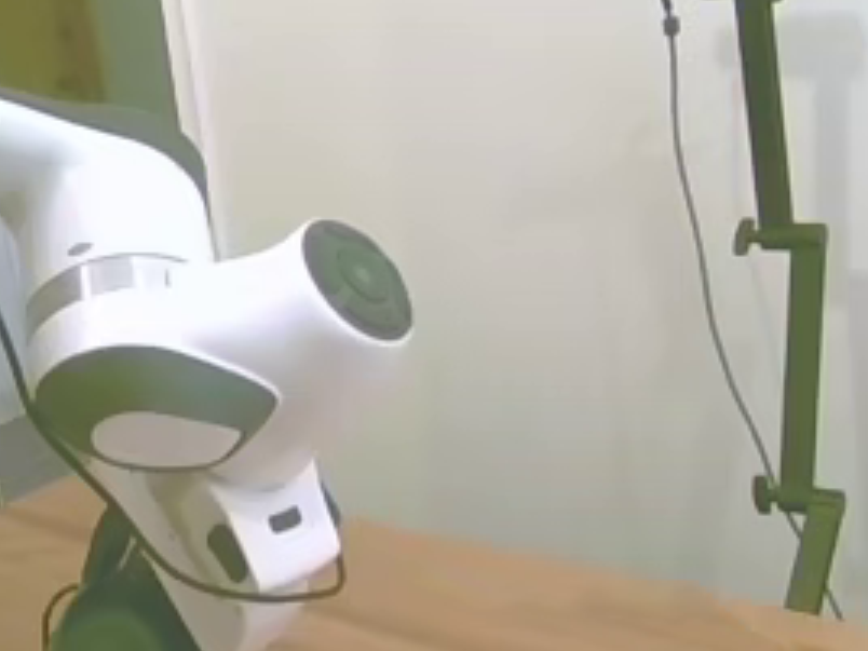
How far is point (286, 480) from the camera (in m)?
0.673
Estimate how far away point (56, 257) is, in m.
0.590
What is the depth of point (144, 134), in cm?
62.8
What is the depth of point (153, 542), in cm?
74.2
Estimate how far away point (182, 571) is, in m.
0.728
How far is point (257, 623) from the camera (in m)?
0.689
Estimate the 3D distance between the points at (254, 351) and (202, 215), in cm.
8.9
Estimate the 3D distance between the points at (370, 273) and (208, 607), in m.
0.230
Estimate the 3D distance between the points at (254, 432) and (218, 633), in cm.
16.9
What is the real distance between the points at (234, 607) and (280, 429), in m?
0.123
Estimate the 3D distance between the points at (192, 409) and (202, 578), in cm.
18.2
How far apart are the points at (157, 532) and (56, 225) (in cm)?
22.0
